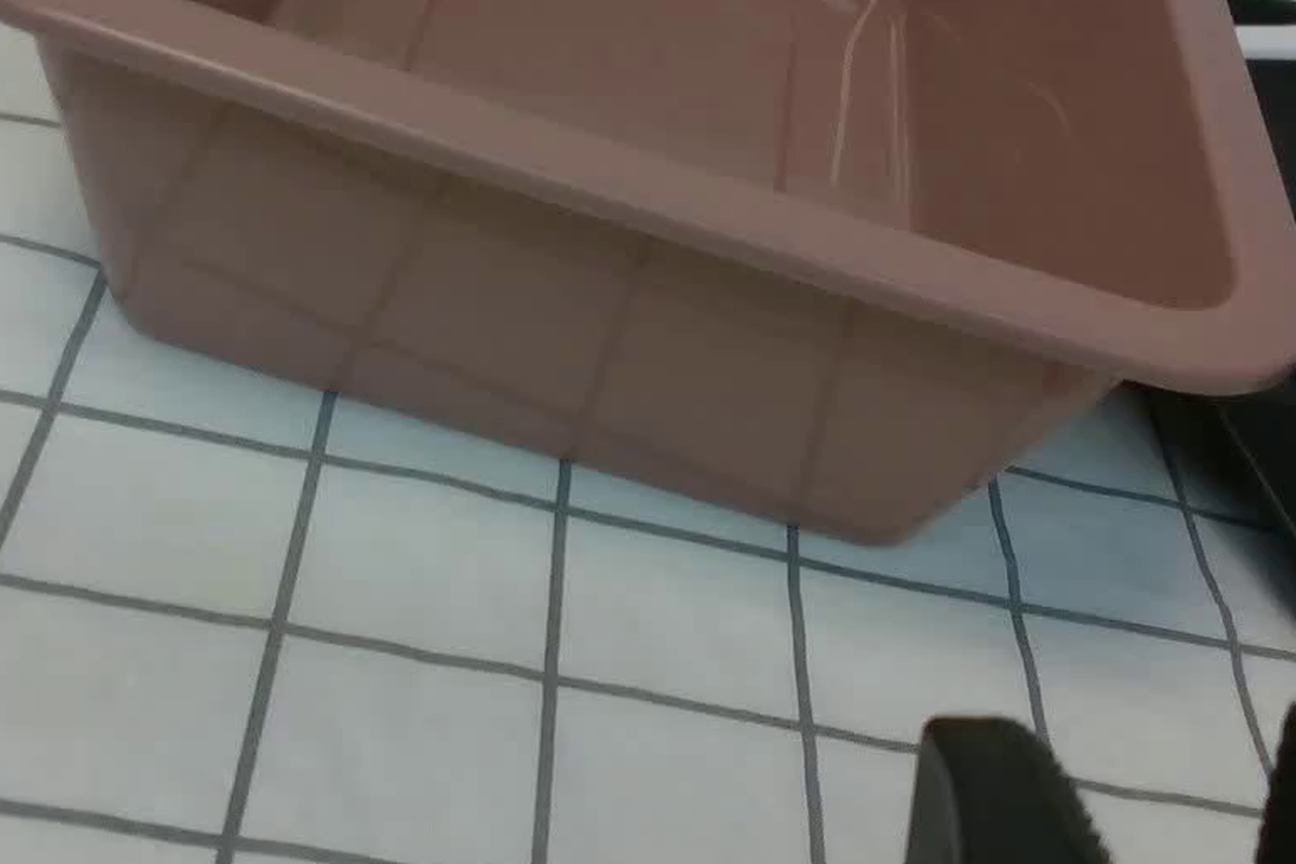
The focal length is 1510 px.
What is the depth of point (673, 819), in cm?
25.8
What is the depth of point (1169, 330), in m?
0.235
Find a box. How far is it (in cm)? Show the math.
Pixel: (574, 330)
Edge pixels: (81, 185), (1281, 185)
Apparent size = 1281 - 81 = 1200 px
Actual size ≈ 21.2 cm
Depth = focal length * actual size / apparent size = 1510 * 21.2 / 1200 = 26.7 cm
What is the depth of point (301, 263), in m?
0.263
